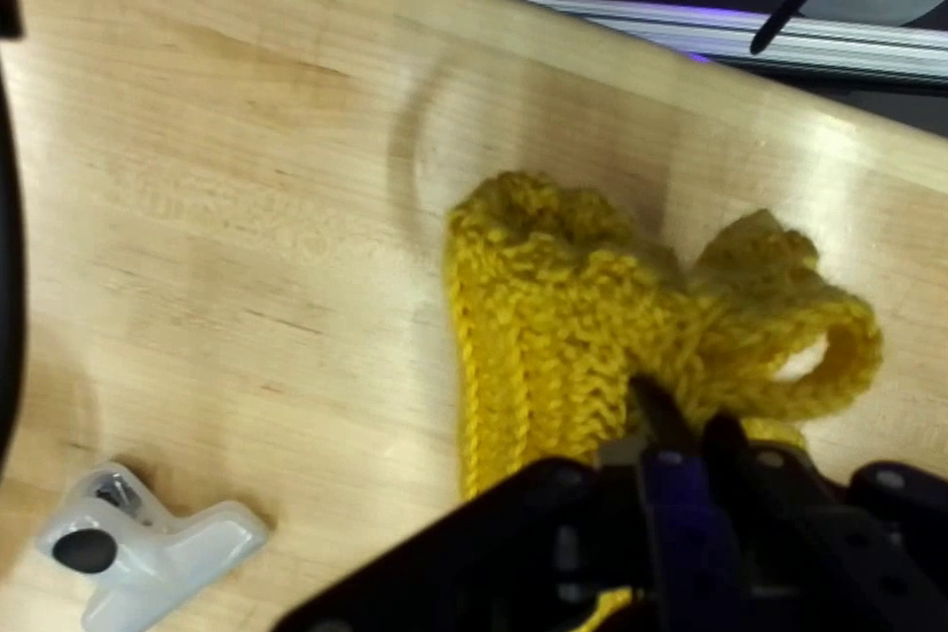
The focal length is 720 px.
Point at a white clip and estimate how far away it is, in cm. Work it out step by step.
Location: (161, 563)
Edge pixels: (96, 468), (191, 599)
Apparent size = sqrt((191 - 96)^2 + (599 - 468)^2) = 162 px
Actual size ≈ 6.9 cm
Depth = focal length * actual size / apparent size = 720 * 6.9 / 162 = 30.7 cm
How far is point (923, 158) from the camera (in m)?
0.290
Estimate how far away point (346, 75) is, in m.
0.285
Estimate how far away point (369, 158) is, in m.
0.291
